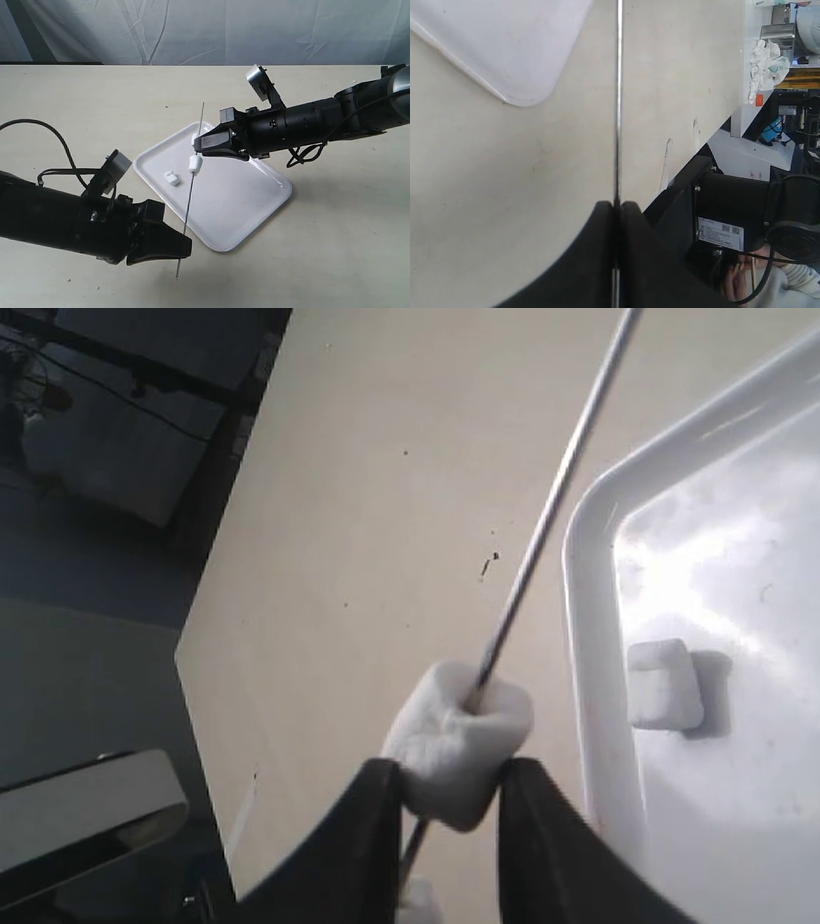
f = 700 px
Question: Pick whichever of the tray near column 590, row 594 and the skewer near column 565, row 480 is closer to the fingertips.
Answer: tray

